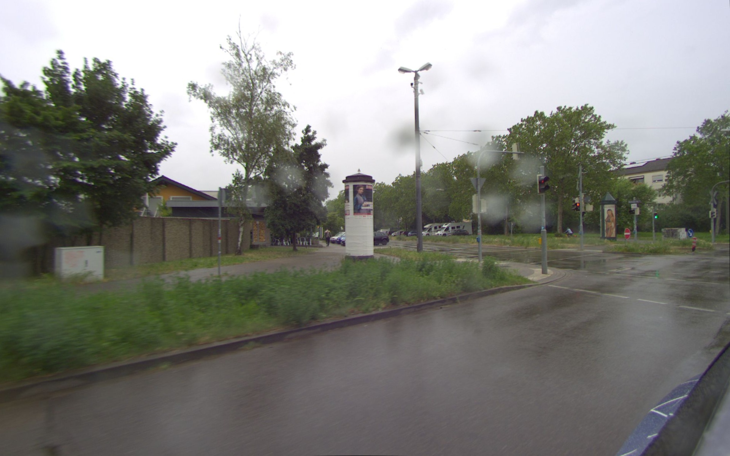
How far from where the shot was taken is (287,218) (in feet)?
83.4

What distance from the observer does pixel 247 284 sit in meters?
6.56

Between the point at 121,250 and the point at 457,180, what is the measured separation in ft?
206

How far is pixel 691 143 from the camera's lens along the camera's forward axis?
42354 mm

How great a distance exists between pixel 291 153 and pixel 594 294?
62.4ft

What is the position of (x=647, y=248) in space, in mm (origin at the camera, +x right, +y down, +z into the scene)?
(15427, 1285, 20254)

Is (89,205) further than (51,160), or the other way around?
(89,205)

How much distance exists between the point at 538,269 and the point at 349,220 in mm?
8881

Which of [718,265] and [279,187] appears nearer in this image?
[718,265]

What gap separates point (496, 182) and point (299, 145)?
1524 inches

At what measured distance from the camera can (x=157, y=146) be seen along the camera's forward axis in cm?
1491

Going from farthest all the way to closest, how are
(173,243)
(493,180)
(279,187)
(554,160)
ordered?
(493,180)
(554,160)
(279,187)
(173,243)

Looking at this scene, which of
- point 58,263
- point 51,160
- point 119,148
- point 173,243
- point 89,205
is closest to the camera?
point 58,263

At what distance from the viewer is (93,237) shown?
14794 millimetres

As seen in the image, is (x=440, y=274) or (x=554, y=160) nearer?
(x=440, y=274)

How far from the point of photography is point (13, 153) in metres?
12.1

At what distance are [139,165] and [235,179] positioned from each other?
321 inches

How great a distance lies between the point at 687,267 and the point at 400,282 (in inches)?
450

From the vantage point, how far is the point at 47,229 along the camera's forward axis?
12180 mm

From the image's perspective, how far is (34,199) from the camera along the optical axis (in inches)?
448

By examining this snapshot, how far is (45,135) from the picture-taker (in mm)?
11889

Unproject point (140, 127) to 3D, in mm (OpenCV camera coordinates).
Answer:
(-8236, -3488, 14150)

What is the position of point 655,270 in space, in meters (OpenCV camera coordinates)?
(9.62, 1.48, 12.30)
